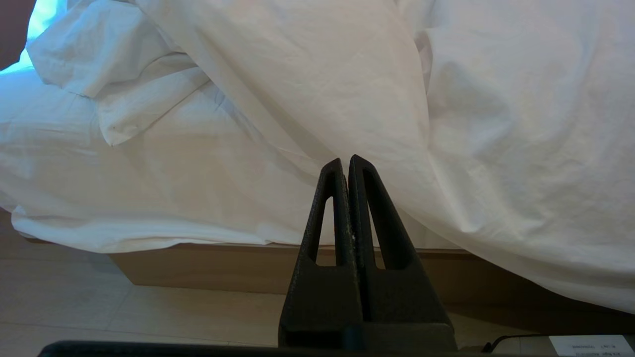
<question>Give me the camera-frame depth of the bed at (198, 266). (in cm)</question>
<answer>75.6 cm.</answer>
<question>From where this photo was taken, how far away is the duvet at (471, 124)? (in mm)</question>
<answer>It's roughly 348 mm from the lens.</answer>
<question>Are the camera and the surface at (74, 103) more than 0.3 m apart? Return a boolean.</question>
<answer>True</answer>
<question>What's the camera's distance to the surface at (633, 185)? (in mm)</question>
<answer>Its depth is about 334 mm.</answer>
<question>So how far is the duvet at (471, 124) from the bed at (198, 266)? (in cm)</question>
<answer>About 66.3 cm.</answer>
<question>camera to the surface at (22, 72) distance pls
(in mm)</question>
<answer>Its depth is about 606 mm.</answer>
